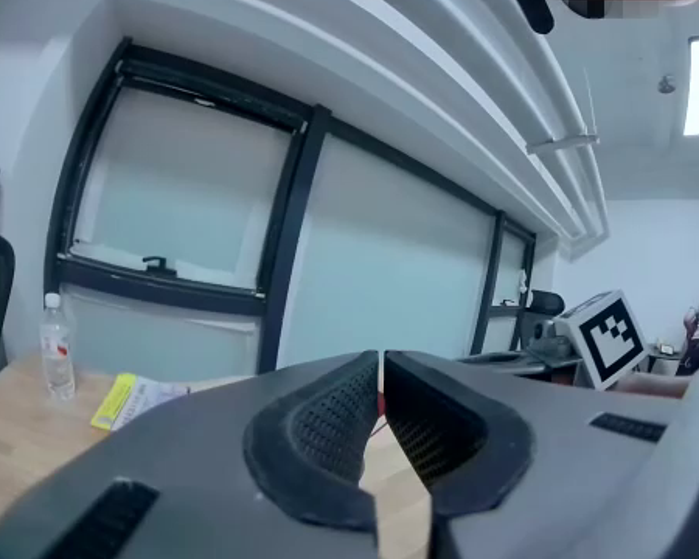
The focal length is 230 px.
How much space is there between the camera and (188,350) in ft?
3.085

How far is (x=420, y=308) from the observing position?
157.9cm

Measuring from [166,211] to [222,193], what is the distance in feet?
0.781

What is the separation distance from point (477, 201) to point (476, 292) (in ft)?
2.647

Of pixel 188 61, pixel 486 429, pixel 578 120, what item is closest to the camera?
pixel 486 429

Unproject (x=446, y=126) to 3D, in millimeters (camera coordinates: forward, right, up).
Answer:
(975, 490, 776)

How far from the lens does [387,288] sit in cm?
140.3

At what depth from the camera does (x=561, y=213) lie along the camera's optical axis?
1.929m

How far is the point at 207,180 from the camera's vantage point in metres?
0.837

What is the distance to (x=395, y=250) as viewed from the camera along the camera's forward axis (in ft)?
4.532

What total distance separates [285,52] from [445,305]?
1785mm

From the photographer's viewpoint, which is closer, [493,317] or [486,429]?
[486,429]

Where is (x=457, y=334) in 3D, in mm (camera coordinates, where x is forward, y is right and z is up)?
(1879, 897, -491)

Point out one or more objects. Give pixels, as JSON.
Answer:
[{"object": "water bottle", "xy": [59, 347]}, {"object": "yellow booklet", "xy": [128, 396]}]

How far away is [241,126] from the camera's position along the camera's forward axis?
82.6cm

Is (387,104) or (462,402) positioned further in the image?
(387,104)

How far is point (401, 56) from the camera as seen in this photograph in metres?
0.702

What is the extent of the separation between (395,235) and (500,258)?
1430 mm
